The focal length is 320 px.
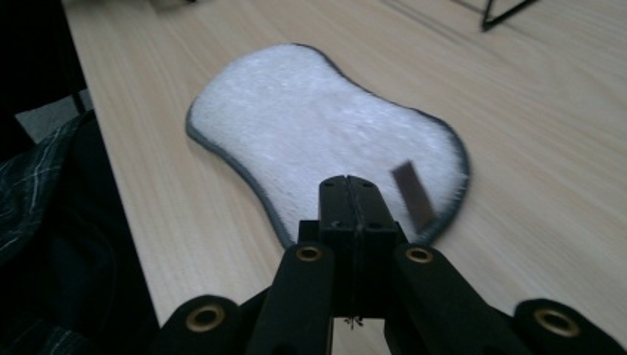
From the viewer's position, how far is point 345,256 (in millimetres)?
77

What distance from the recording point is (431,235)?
13.7 cm

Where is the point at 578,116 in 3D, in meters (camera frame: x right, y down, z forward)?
(0.139, -0.032, 0.166)

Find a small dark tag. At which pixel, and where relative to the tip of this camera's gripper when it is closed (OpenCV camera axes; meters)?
(411, 195), offset (0.035, 0.000, 0.030)

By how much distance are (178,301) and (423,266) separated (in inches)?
4.85

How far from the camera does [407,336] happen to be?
0.065 meters

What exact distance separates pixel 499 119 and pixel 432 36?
0.082 meters

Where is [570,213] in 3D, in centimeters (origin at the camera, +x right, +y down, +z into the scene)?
(11.4, 1.6, 14.0)

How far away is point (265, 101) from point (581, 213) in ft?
0.545

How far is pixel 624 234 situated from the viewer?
0.434 feet

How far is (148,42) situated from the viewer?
0.277 meters

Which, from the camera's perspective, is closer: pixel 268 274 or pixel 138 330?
pixel 268 274

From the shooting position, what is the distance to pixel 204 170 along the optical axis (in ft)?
0.615

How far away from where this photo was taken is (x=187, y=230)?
0.168 meters

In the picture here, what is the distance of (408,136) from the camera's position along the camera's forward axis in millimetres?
158

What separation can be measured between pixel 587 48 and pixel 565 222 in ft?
0.400

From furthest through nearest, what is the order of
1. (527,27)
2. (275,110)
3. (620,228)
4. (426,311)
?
(527,27) > (275,110) > (620,228) > (426,311)

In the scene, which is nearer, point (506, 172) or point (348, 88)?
point (506, 172)
